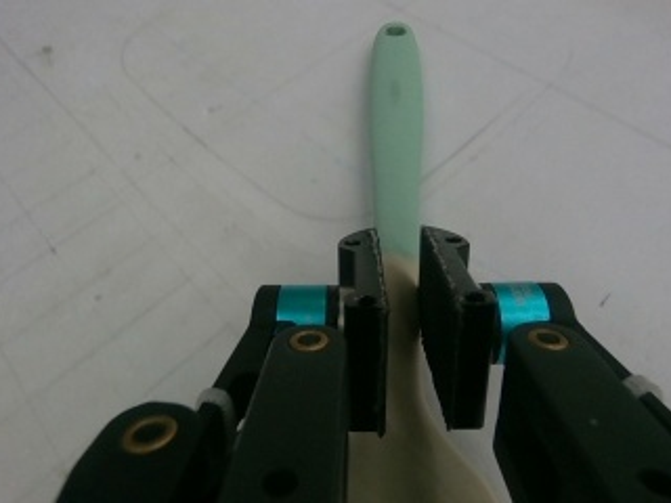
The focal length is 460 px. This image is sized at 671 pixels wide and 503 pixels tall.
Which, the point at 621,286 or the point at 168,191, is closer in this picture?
the point at 621,286

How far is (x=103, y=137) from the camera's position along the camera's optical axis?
0.154 m

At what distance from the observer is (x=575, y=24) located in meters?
0.162

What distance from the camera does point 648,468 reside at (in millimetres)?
44

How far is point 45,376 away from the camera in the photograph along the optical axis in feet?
0.362

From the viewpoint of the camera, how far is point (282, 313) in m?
0.079

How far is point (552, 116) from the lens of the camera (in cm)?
13.9

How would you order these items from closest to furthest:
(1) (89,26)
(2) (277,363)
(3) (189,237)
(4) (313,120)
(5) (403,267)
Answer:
(2) (277,363)
(5) (403,267)
(3) (189,237)
(4) (313,120)
(1) (89,26)

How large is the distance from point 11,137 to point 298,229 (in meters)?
0.111

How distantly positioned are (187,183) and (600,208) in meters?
0.118

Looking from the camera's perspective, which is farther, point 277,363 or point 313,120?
point 313,120

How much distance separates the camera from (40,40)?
19.0 centimetres

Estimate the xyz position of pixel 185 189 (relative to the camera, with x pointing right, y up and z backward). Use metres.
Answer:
(-0.045, 0.019, -0.138)

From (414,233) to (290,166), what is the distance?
0.049 metres

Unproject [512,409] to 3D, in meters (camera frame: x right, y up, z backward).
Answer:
(0.026, -0.023, -0.065)

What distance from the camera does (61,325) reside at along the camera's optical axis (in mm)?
117

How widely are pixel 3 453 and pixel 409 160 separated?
123mm

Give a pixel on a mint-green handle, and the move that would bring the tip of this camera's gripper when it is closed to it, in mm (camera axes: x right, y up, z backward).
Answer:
(397, 126), offset (6, 45, -29)
